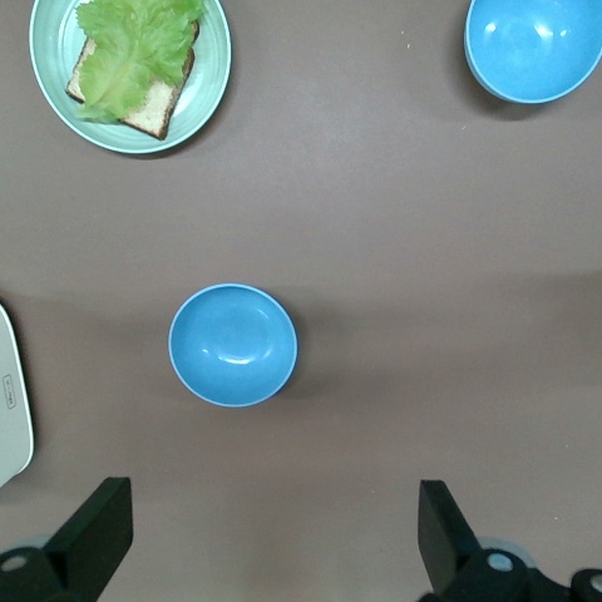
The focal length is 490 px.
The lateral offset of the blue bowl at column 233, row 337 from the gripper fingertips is 8 cm to the left.
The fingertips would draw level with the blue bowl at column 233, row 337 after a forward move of 40 cm.
